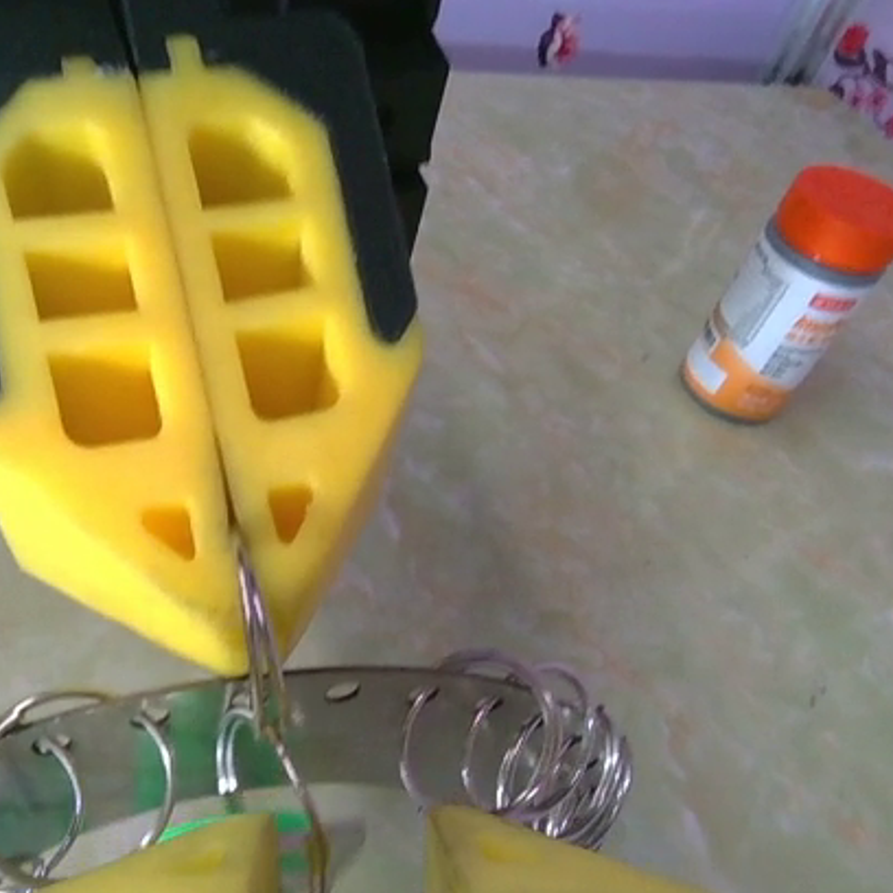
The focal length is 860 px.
The width across the orange-capped bottle works out to 2 inches.
